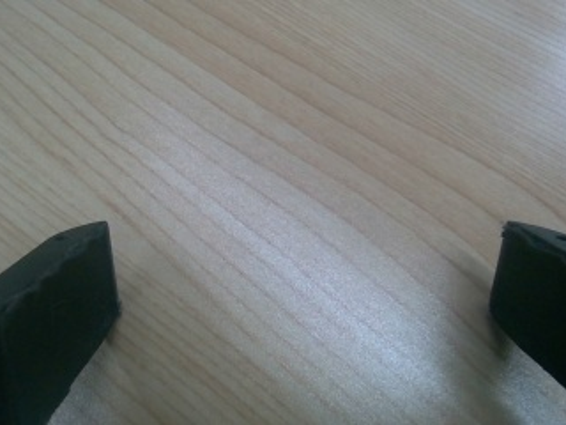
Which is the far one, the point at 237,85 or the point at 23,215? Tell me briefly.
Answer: That would be the point at 237,85.
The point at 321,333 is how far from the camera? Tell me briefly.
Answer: Roughly 94 mm.
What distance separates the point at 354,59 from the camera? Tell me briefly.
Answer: Close to 134 mm.
